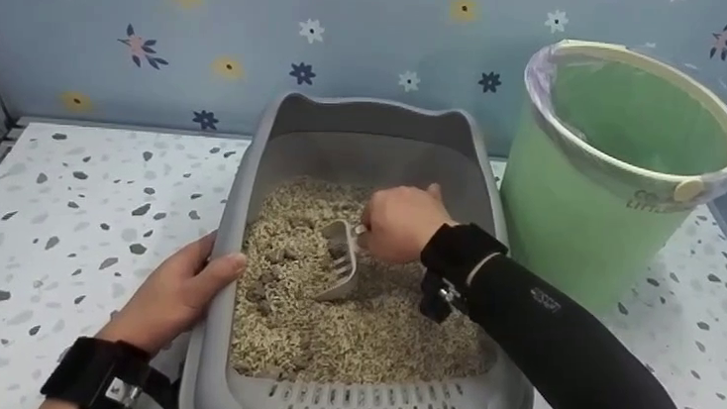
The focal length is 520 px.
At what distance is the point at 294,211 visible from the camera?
739 mm

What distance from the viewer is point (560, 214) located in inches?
21.91

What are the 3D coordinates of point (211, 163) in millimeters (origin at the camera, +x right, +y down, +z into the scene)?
(-219, -61, 833)

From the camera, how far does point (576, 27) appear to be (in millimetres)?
763

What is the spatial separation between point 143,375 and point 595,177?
1.497 ft

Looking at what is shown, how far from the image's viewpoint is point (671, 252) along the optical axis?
2.523 ft

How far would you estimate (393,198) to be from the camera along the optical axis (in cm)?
56.1

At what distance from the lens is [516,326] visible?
17.51 inches

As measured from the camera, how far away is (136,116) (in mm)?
907

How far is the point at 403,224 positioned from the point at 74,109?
2.047 feet

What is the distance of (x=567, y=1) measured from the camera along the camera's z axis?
737mm

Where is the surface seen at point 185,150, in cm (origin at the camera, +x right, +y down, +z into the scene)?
(-25.9, -8.1, 84.8)

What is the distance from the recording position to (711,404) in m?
0.590

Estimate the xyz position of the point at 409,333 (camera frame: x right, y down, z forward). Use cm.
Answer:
(5.6, 15.4, 62.0)
